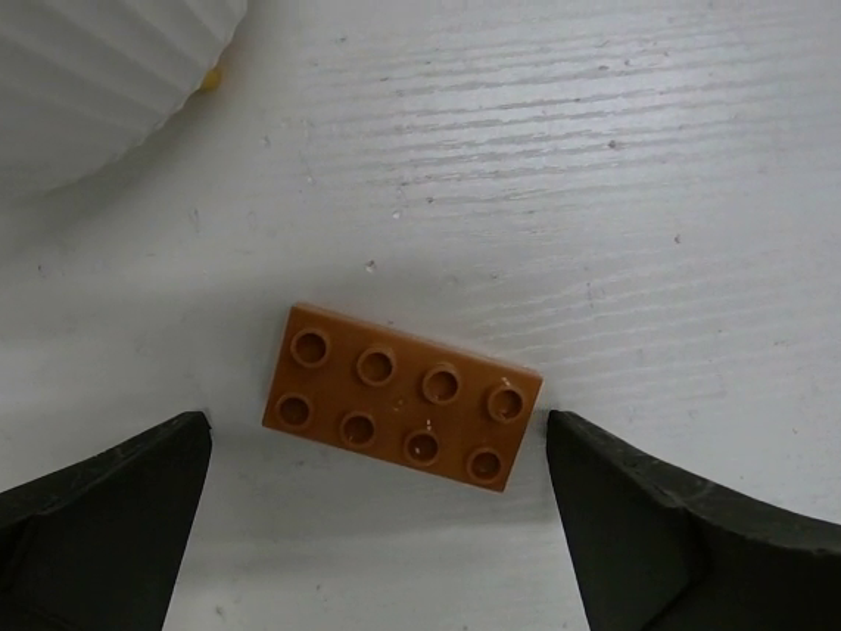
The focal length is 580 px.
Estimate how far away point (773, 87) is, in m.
0.133
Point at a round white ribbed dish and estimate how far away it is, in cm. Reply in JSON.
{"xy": [40, 89], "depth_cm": 8.0}
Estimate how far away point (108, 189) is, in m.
0.141
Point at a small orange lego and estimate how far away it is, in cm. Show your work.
Location: (377, 391)
Edges: (277, 363), (524, 433)
Size in pixels = sqrt((524 - 277)^2 + (433 - 363)^2) = 257 px
Physical size: about 6.3 cm
Distance = focal length * physical size / size in pixels = 580 * 6.3 / 257 = 14.2 cm
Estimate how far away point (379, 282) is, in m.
0.144
